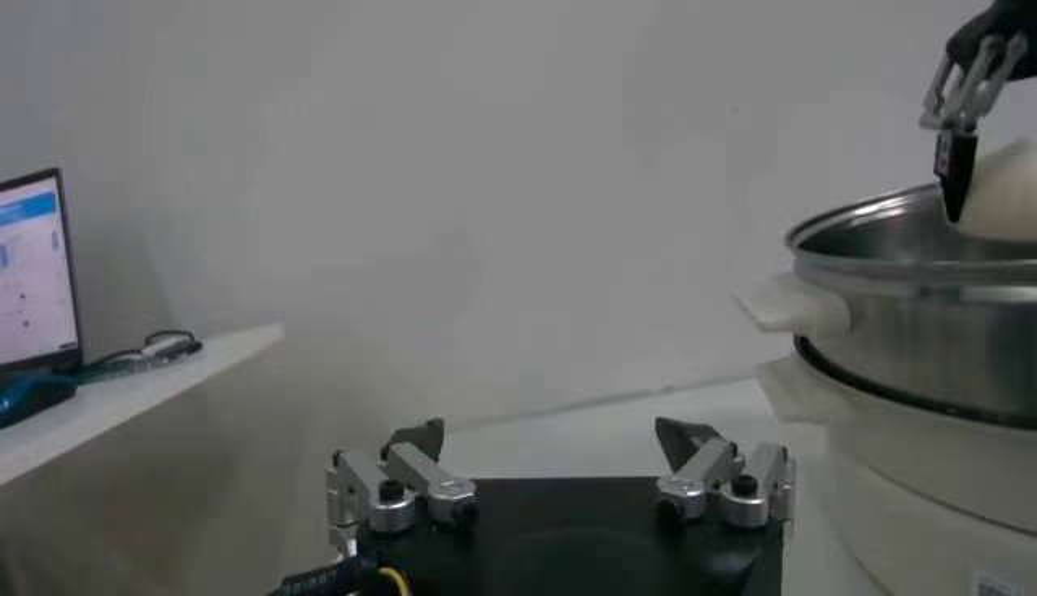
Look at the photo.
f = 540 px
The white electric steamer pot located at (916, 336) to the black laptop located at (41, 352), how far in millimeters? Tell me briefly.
Roughly 887 millimetres in a straight line.
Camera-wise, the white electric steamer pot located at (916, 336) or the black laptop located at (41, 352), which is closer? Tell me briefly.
the white electric steamer pot
